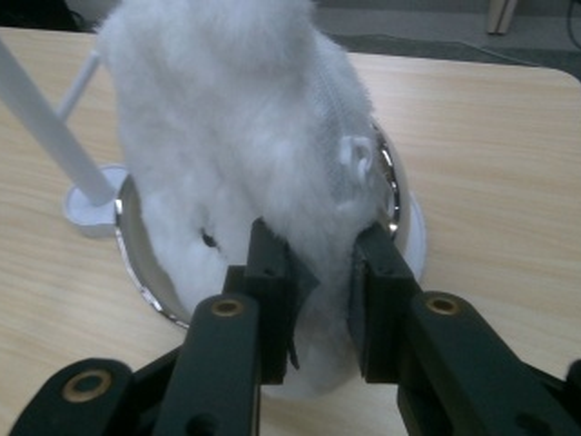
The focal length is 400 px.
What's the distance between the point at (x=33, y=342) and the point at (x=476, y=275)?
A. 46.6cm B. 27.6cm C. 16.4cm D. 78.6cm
B.
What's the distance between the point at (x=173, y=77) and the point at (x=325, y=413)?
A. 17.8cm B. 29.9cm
A.
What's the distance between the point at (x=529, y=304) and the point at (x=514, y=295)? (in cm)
0.8cm
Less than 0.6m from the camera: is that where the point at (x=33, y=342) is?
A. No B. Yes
B.
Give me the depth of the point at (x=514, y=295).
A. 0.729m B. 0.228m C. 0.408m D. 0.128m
B.
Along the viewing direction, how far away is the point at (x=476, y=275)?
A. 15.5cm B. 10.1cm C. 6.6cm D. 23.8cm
D.
